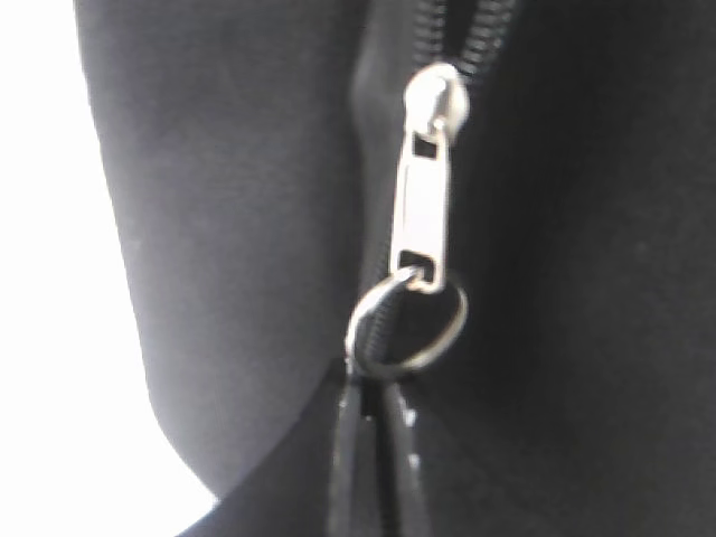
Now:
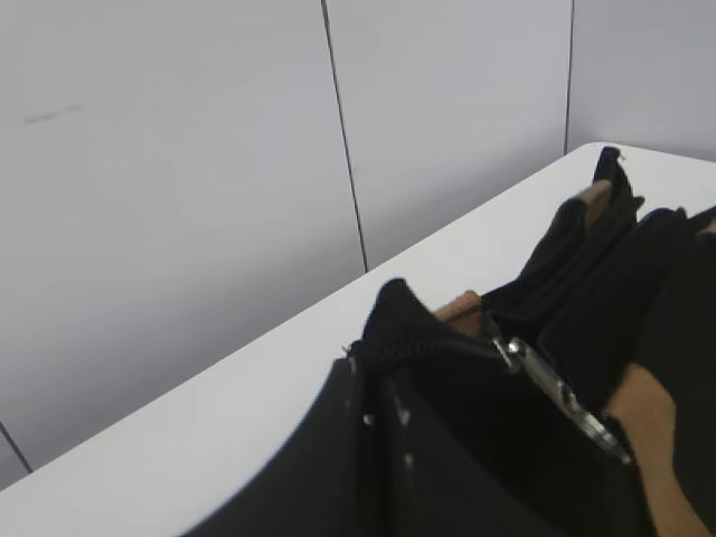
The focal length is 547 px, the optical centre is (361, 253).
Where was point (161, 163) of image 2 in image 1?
out of view
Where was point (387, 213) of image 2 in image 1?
out of view
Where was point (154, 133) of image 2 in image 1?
out of view
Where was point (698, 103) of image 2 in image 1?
out of view
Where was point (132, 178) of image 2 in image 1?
out of view
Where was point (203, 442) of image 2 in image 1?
out of view
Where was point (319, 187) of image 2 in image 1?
out of view
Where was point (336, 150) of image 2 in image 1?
out of view
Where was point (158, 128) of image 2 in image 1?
out of view
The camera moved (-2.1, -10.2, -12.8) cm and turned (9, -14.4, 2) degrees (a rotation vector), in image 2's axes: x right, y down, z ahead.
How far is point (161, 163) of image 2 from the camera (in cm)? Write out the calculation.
Same point in image 1: out of view, so can't triangulate
Depth ≈ 49.6 cm
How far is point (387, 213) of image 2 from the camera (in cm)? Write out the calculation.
Same point in image 1: out of view, so can't triangulate
Depth ≈ 69.2 cm
